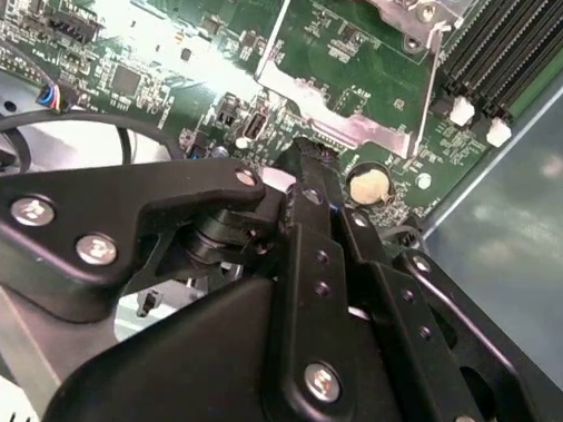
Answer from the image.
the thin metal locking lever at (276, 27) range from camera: 175 mm
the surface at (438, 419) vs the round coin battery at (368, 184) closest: The surface at (438, 419)
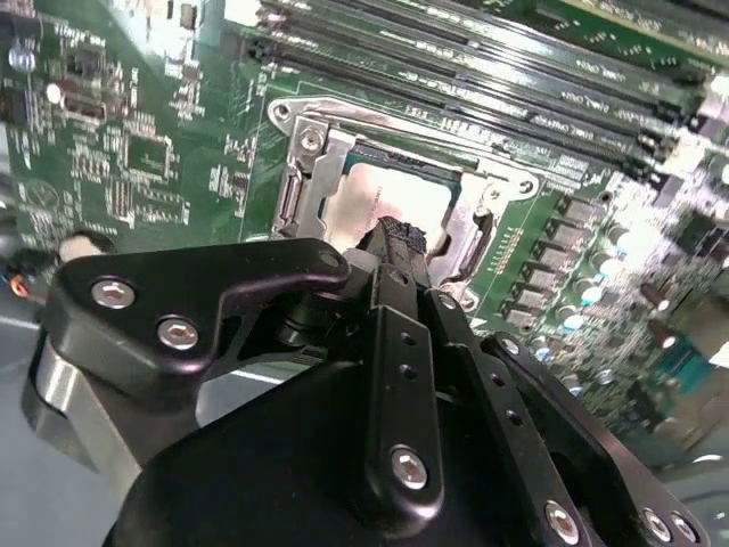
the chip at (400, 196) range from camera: 166 mm
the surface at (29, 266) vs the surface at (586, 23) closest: The surface at (586, 23)
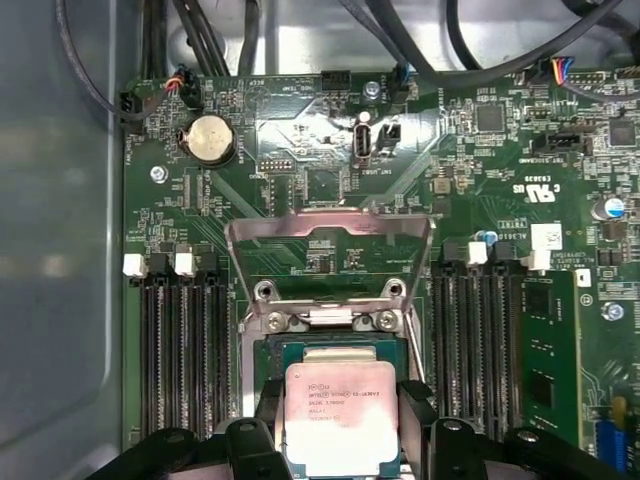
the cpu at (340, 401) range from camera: 153 mm
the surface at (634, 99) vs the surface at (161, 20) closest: The surface at (634, 99)
